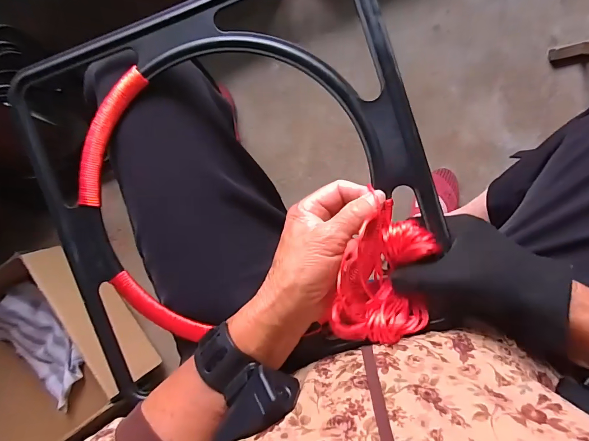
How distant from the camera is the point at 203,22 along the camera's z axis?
29.3 centimetres

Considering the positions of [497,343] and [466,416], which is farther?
[497,343]

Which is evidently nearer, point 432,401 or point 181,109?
point 432,401

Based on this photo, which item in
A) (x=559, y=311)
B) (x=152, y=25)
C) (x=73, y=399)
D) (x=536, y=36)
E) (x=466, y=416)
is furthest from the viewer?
(x=73, y=399)

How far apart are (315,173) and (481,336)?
58.0 centimetres

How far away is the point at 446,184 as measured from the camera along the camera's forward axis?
28.03 inches

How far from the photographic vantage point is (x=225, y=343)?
26.3 cm

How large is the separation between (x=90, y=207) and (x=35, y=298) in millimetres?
699

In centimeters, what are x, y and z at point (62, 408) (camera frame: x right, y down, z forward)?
(-53.5, 43.5, 82.8)

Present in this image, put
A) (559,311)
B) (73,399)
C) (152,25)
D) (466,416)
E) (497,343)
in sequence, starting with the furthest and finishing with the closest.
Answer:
(73,399)
(152,25)
(497,343)
(559,311)
(466,416)

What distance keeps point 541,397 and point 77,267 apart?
37.6cm

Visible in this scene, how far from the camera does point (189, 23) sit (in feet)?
0.970

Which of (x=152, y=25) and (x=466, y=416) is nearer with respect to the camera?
(x=466, y=416)

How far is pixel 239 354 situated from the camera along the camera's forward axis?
26.2cm

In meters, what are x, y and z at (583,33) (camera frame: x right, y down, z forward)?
(0.612, -0.395, 0.712)

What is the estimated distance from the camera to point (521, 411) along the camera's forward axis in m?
0.195

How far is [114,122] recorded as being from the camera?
12.26 inches

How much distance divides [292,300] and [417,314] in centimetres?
10.6

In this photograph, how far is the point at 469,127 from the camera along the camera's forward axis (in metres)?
0.748

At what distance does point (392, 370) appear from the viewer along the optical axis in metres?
0.243

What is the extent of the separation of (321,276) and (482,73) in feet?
2.422

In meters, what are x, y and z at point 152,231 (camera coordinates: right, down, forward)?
(-0.135, 0.011, 0.338)

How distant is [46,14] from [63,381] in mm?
780
